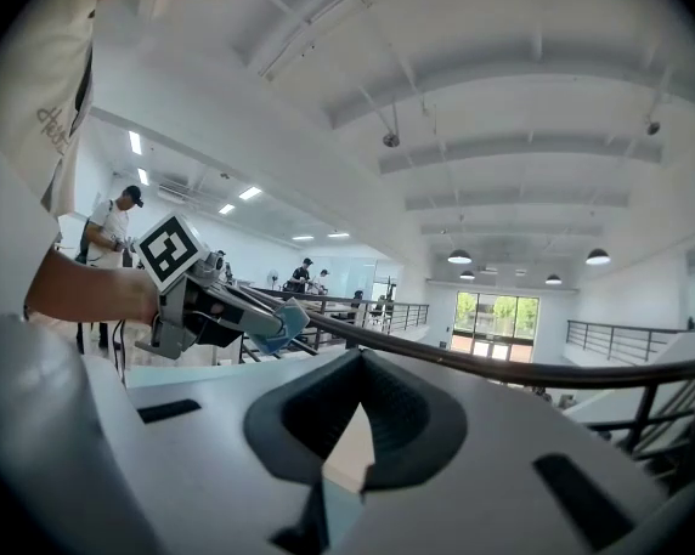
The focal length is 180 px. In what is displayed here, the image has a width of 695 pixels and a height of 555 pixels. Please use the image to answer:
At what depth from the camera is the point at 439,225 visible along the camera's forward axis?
510.6 centimetres

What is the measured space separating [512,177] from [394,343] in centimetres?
411.7

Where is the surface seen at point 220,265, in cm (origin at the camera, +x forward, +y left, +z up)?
(23.6, 18.1, 1.5)

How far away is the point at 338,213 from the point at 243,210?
14.016 feet

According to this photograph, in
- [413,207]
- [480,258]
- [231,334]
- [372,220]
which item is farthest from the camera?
[480,258]

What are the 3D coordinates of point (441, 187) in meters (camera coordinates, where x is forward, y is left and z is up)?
(3.544, -2.115, 2.018)

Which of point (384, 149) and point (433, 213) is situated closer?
point (384, 149)

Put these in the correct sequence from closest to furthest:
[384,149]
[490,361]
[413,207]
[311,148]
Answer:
[490,361], [311,148], [384,149], [413,207]

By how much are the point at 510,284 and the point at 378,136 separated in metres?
5.917

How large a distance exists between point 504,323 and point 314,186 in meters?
7.145

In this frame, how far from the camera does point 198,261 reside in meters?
0.188

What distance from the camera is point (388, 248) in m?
4.270

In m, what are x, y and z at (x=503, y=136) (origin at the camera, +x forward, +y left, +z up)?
(1.793, -2.404, 2.162)

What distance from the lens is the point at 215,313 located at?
18.8 centimetres

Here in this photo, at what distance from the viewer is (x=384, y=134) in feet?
8.194

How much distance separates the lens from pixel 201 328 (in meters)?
0.197

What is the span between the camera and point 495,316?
527.8 cm

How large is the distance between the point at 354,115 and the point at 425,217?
370.3 cm

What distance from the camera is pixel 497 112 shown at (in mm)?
1459

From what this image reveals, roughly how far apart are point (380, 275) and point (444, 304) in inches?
104.14

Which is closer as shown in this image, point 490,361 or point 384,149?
point 490,361

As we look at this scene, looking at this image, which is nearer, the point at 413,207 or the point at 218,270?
the point at 218,270

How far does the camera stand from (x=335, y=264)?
5935mm
